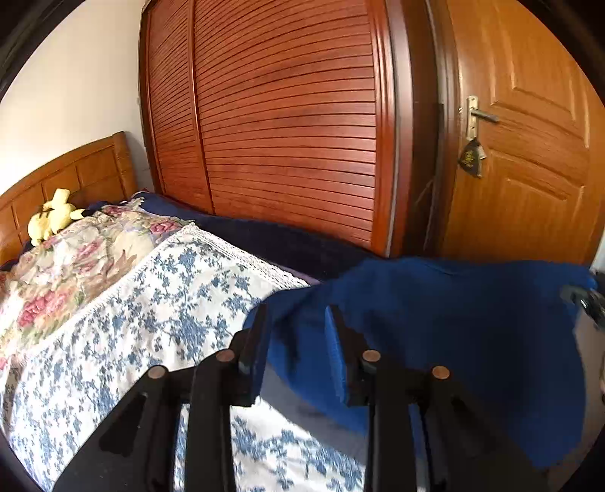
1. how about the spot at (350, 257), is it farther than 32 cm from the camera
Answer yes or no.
yes
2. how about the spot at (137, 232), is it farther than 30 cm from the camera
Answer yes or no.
yes
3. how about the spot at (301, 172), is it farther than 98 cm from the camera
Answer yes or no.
no
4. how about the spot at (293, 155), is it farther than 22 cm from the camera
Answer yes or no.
yes
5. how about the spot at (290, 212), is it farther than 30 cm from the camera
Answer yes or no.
yes
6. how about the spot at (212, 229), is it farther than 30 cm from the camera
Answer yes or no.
yes
